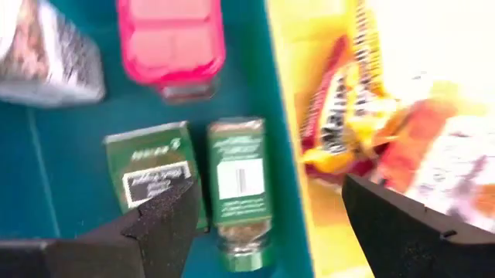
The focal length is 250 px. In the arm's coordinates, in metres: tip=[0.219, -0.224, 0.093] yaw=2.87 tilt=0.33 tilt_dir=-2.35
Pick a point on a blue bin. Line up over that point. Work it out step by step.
Blue bin: at (56, 188)
Going straight down, the gripper lands at: (249, 162)
Gap right in the picture ≈ -0.151 m
Gap up in the picture ≈ -0.022 m
Picture right, in the arm's axes = (cos(yaw), sin(yaw)) = (cos(2.87), sin(2.87)) = (-0.963, 0.268)
Picture up, in the arm's axes = (-sin(yaw), cos(yaw)) = (-0.268, -0.963)
Move = gap right × picture right + gap up × picture up = -0.151 × (-0.963, 0.268) + (-0.022) × (-0.268, -0.963) = (0.151, -0.019) m
Target = tip + move = (0.219, -0.224) + (0.151, -0.019) = (0.370, -0.243) m
Distance to move = √(0.151² + (-0.019)²) = 0.152 m
Already lined up (within 0.02 m)? 0.152 ≥ 0.02, so no
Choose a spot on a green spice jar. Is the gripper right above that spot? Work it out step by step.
Green spice jar: at (237, 157)
Going straight down, the gripper lands at: (249, 162)
Gap right in the picture ≈ -0.008 m
Gap up in the picture ≈ 0.004 m
Picture right, in the arm's axes = (cos(yaw), sin(yaw)) = (cos(2.87), sin(2.87)) = (-0.963, 0.268)
Picture up, in the arm's axes = (-sin(yaw), cos(yaw)) = (-0.268, -0.963)
Move = gap right × picture right + gap up × picture up = -0.008 × (-0.963, 0.268) + 0.004 × (-0.268, -0.963) = (0.007, -0.006) m
Target = tip + move = (0.219, -0.224) + (0.007, -0.006) = (0.226, -0.230) m
Distance to move = √(0.007² + (-0.006)²) = 0.009 m
Lined up (within 0.02 m)? 0.009 < 0.02, so yes
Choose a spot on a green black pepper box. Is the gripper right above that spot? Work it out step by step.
Green black pepper box: at (150, 153)
Going straight down, the gripper lands at: (249, 162)
Gap right in the picture ≈ -0.069 m
Gap up in the picture ≈ 0.008 m
Picture right, in the arm's axes = (cos(yaw), sin(yaw)) = (cos(2.87), sin(2.87)) = (-0.963, 0.268)
Picture up, in the arm's axes = (-sin(yaw), cos(yaw)) = (-0.268, -0.963)
Move = gap right × picture right + gap up × picture up = -0.069 × (-0.963, 0.268) + 0.008 × (-0.268, -0.963) = (0.064, -0.026) m
Target = tip + move = (0.219, -0.224) + (0.064, -0.026) = (0.283, -0.250) m
Distance to move = √(0.064² + (-0.026)²) = 0.069 m
Lined up (within 0.02 m)? 0.069 ≥ 0.02, so no
